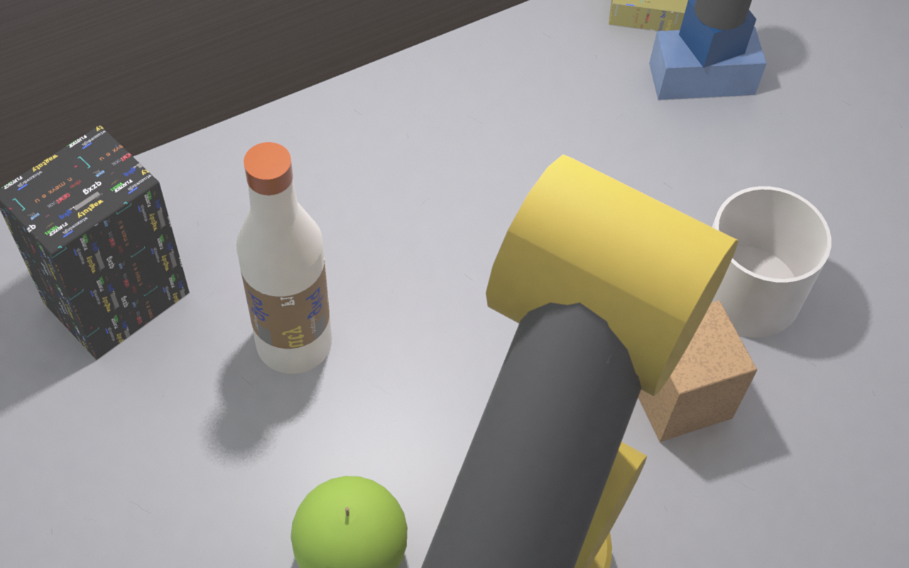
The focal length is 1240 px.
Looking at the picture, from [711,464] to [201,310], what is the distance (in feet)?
1.372

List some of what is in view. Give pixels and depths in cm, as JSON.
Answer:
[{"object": "box", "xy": [702, 380], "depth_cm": 88.5}]

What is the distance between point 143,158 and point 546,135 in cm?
35.3

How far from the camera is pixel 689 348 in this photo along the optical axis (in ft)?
2.949

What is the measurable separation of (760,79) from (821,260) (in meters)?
0.233

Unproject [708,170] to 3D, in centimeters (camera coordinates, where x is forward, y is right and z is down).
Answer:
(108.9, 22.3, -9.9)

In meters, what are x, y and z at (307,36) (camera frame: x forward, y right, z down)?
(1.531, -0.182, -0.305)

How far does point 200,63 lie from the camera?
1.472m

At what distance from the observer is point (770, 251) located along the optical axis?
1.038 metres

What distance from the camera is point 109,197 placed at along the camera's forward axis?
86.7cm

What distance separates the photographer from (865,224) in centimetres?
106.4

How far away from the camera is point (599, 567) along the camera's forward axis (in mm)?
856

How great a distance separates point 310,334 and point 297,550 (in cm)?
16.7

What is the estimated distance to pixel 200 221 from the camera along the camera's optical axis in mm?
1040

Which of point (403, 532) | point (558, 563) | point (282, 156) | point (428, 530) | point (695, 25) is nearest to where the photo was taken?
point (558, 563)

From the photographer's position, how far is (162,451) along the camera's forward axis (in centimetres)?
92.8

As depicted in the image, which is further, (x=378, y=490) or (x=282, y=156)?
(x=378, y=490)

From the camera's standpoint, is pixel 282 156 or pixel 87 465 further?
pixel 87 465
